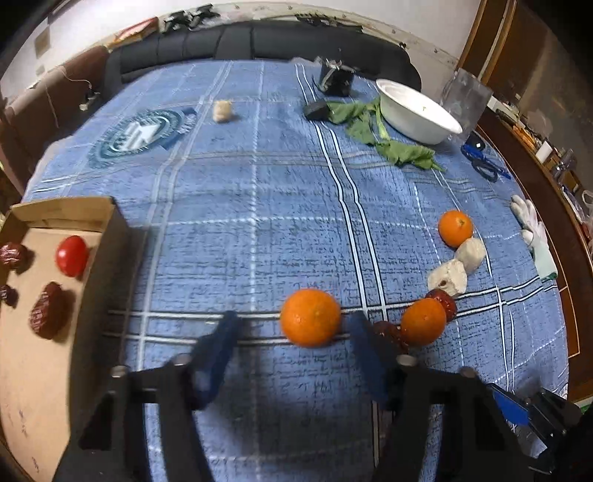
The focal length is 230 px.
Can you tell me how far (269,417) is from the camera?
0.100 meters

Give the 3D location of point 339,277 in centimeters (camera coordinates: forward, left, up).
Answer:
(14.6, -3.0, -1.4)

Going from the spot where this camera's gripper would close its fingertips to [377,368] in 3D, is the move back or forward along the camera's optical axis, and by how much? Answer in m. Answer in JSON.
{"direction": "back", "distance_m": 0.057}

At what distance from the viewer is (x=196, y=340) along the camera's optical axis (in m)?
0.115

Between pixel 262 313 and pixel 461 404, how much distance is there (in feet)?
0.363

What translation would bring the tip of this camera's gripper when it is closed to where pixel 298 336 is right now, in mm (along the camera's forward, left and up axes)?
(-23, -3, -5)

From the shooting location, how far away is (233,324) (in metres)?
0.106

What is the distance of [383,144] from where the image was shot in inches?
8.59

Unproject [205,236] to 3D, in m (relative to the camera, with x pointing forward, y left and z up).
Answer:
(0.148, 0.059, 0.013)

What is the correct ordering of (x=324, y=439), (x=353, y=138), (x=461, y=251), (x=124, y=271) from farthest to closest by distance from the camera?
(x=353, y=138) → (x=461, y=251) → (x=124, y=271) → (x=324, y=439)

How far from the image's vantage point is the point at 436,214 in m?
0.189

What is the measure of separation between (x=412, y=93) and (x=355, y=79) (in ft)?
0.523

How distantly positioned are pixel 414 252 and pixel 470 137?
1.244ft

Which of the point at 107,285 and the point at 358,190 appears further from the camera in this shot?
the point at 358,190

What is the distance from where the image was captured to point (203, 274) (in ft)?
0.442

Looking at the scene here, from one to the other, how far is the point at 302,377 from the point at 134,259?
134mm

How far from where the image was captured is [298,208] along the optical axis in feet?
0.551

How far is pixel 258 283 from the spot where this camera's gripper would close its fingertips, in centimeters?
2.8

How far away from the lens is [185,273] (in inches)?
5.23

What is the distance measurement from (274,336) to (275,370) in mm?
20

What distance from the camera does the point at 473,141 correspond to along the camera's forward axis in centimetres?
30.7

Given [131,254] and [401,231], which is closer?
[131,254]

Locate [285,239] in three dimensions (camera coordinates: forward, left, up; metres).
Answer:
(0.154, 0.005, 0.011)

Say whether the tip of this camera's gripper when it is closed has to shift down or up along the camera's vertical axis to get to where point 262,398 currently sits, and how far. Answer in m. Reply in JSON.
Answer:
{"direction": "down", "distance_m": 0.042}

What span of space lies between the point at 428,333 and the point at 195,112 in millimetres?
332

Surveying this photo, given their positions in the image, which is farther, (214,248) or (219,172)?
(219,172)

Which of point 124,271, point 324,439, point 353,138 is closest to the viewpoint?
point 324,439
